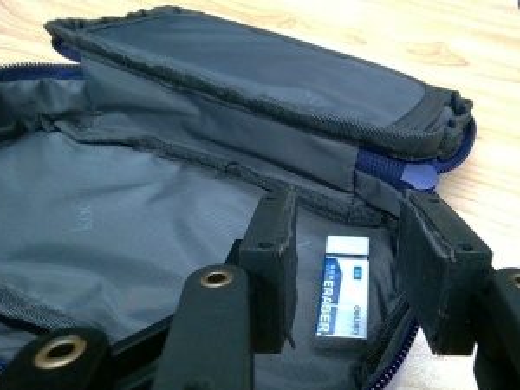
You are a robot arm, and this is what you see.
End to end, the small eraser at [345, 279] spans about 0.04 meters.
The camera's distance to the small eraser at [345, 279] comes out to 0.14 meters.
